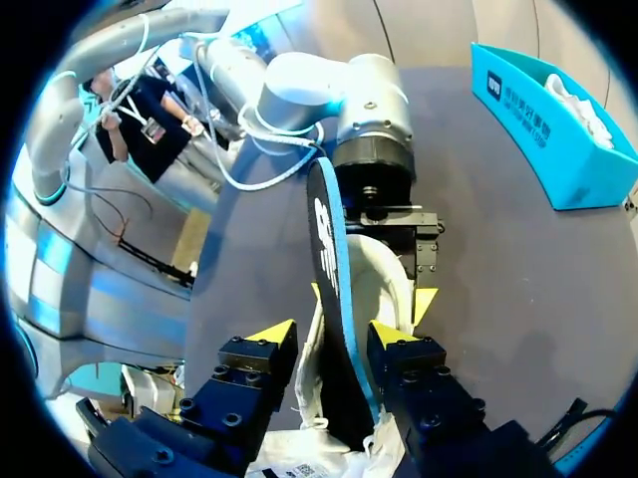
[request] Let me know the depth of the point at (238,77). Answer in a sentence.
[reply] The distance between the lens and the point at (238,77) is 0.249 m.
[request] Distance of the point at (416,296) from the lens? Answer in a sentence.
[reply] The depth of the point at (416,296) is 0.173 m.
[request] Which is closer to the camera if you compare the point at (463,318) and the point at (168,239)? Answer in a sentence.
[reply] In the comparison between the point at (463,318) and the point at (168,239), the closer to the camera is the point at (463,318).
